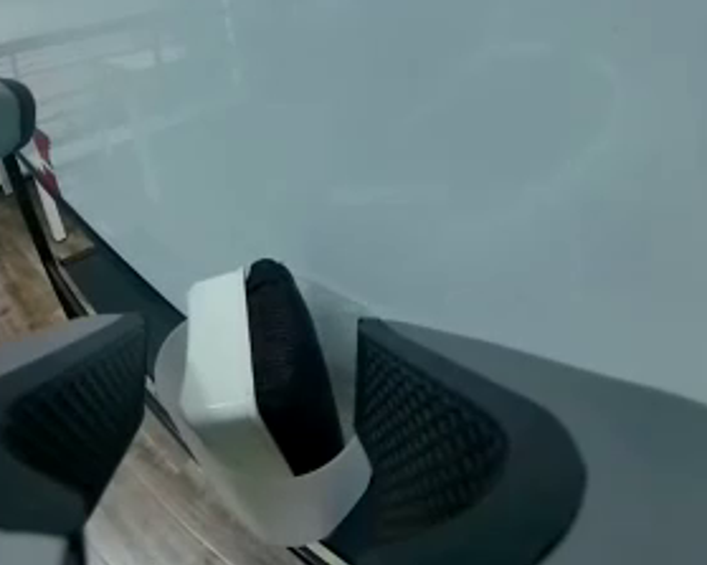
Q: What's the distance from my viewpoint to the point at (x=495, y=105)?
A: 8.6 centimetres.
Q: Looking at this photo, what's the depth of the point at (x=145, y=145)?
A: 19.2 centimetres.
Q: Is the point at (x=252, y=203) more than 30 centimetres from where the picture was taken? Return a boolean.
A: False
